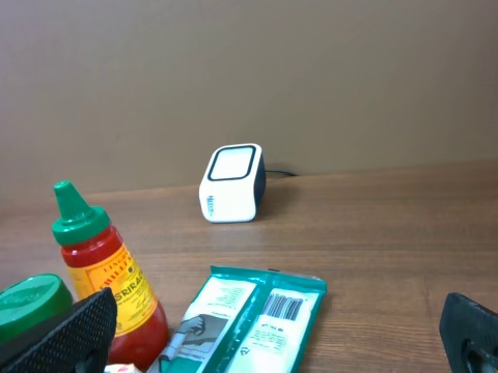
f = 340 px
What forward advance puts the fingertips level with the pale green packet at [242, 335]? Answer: About 14.6 cm along the axis.
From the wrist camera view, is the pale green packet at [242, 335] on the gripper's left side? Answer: Yes.
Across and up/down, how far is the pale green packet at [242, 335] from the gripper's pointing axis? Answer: Go 3.4 cm to the left and 17.6 cm down.
